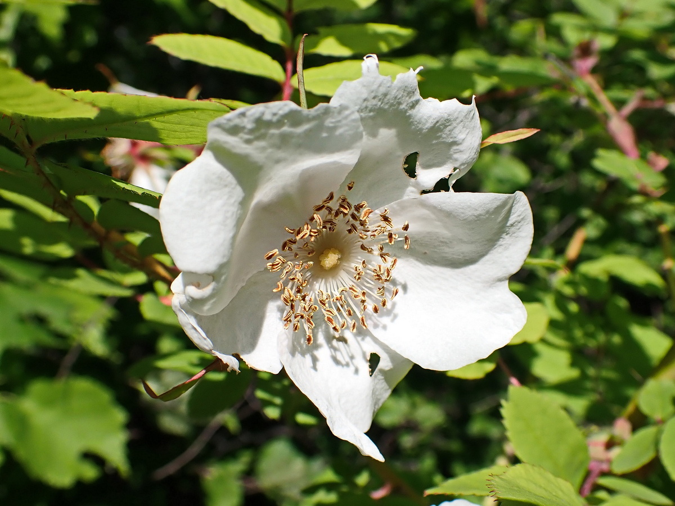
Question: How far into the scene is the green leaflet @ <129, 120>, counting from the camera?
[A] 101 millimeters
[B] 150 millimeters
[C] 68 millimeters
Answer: A

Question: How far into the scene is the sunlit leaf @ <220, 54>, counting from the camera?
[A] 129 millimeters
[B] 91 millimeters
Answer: A

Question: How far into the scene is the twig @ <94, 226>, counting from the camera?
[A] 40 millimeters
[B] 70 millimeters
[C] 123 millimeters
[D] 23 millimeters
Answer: C

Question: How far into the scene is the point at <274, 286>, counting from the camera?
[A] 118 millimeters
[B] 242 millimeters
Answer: A

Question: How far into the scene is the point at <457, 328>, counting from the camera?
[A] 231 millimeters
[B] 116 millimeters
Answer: B

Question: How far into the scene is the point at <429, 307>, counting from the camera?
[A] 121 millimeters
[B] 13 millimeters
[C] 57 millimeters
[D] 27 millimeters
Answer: A

